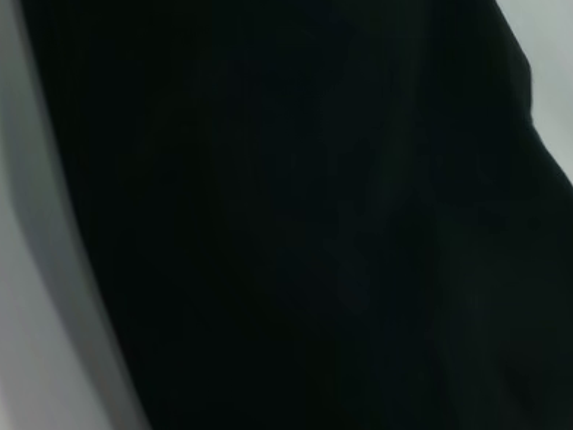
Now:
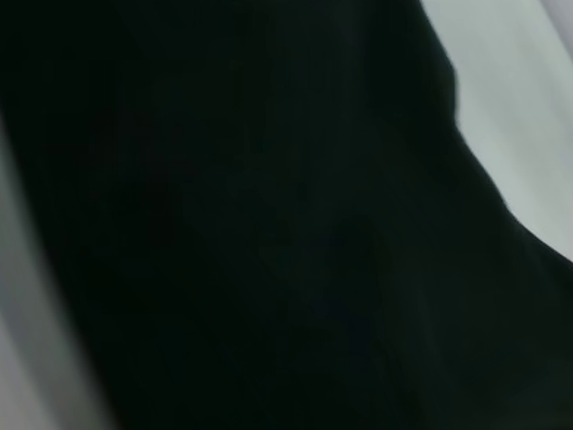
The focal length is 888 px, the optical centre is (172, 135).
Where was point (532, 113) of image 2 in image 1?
out of view
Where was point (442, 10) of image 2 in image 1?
[505, 9]
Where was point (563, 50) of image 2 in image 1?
out of view
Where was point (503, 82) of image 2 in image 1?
out of view
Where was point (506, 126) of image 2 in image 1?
out of view
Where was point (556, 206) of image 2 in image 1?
out of view
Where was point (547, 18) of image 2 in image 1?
out of view
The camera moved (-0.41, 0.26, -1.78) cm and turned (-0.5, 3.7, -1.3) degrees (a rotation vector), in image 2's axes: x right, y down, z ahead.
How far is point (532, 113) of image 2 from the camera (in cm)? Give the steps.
Match in image 1: out of view, so can't triangulate
Depth ≈ 61.2 cm
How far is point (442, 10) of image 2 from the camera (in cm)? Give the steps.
Match in image 1: (505, 9)
Lens distortion: small
With the camera's turn undone = (505, 9) rotated by (0.5, -3.7, 1.3) degrees = (444, 11)
Parallax in x = 444 - 442 = 2 px, too small to triangulate
Depth ≈ 56.9 cm
